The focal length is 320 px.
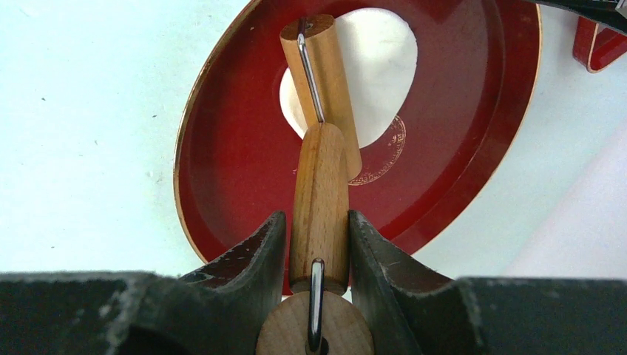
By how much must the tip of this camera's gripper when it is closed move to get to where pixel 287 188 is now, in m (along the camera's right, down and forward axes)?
(-0.022, -0.010, 0.099)

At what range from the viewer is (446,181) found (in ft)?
1.116

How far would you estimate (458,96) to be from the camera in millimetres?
271

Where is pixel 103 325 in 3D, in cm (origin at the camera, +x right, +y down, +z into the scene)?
(-2.1, 1.4, 3.1)

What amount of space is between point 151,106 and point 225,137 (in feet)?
0.148

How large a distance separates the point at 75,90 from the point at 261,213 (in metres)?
0.142

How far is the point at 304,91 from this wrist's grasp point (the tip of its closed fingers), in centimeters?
6.6

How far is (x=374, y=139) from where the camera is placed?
25.5 cm

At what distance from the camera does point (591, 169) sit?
19.34 inches

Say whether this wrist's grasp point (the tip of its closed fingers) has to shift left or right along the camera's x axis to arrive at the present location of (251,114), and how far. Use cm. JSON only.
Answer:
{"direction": "left", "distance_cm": 4.0}

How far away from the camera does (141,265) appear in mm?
235

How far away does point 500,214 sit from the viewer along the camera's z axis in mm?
462

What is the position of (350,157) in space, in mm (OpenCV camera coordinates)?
(21, -13, 194)

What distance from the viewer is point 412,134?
0.275 meters

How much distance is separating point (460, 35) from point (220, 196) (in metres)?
0.210

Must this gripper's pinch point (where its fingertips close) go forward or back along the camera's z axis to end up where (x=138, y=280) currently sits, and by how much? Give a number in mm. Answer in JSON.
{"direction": "back", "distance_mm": 116}

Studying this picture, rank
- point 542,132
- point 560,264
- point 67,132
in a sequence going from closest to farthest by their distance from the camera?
point 67,132 < point 542,132 < point 560,264

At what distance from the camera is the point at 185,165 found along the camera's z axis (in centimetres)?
19.1

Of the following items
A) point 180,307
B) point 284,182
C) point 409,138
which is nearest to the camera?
point 180,307

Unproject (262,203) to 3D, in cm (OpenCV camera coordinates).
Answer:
(-4.1, 1.9, 24.6)

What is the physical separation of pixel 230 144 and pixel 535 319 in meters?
0.193

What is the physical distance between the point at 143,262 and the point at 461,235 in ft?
1.299

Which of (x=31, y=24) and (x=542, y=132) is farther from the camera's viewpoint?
(x=542, y=132)

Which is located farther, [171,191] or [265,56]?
[171,191]

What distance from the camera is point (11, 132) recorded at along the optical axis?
0.504ft

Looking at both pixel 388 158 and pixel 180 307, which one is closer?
pixel 180 307

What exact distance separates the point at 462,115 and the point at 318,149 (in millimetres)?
195
